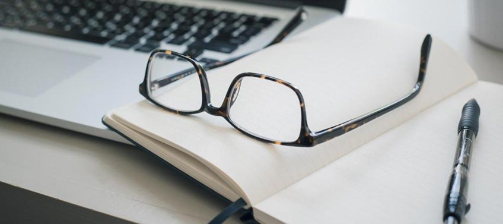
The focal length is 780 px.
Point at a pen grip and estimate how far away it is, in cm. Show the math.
Position in the image: (470, 116)
Edge pixels: (467, 128), (474, 98)
Apparent span = √((474 − 467)² + (128 − 98)²) = 31 px
True span ≈ 1.9 cm
Depth = focal length × true span ÷ apparent span = 780 × 1.9 ÷ 31 = 47.8 cm
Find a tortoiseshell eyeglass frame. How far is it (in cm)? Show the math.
Position in the image: (305, 131)
Edge pixels: (139, 90), (410, 100)
Apparent span = √((410 − 139)² + (100 − 90)²) = 271 px
True span ≈ 16.3 cm
Depth = focal length × true span ÷ apparent span = 780 × 16.3 ÷ 271 = 46.9 cm
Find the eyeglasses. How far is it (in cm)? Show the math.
Position in the image: (251, 97)
Edge pixels: (139, 87), (417, 94)
Apparent span = √((417 − 139)² + (94 − 87)²) = 278 px
True span ≈ 17.3 cm
Depth = focal length × true span ÷ apparent span = 780 × 17.3 ÷ 278 = 48.5 cm
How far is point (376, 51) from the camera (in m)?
0.55
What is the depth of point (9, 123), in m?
0.53
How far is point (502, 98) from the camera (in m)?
0.52
